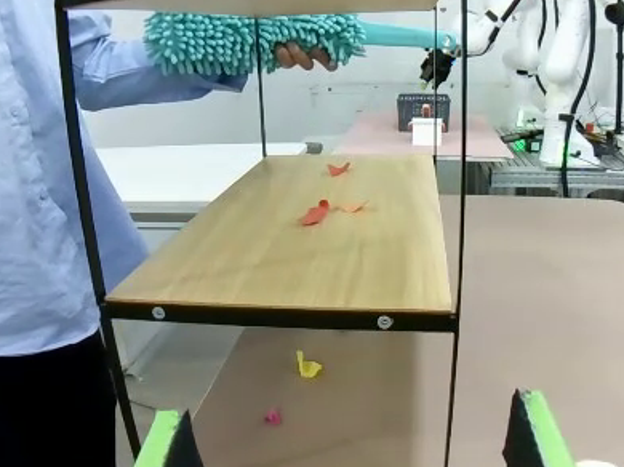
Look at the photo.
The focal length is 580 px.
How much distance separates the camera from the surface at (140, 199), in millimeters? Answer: From where the picture was taken, the surface at (140, 199) is about 1155 millimeters away.
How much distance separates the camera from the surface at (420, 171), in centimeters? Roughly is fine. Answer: The distance from the camera to the surface at (420, 171) is 58 centimeters.
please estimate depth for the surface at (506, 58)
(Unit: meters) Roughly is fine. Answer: From the lens, the surface at (506, 58) is about 2.77 meters away.
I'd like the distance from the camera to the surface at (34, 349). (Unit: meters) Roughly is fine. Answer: In this image, the depth of the surface at (34, 349) is roughly 0.54 meters.
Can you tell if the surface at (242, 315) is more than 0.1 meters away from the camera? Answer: Yep.
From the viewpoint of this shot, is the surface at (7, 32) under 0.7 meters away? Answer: Yep.
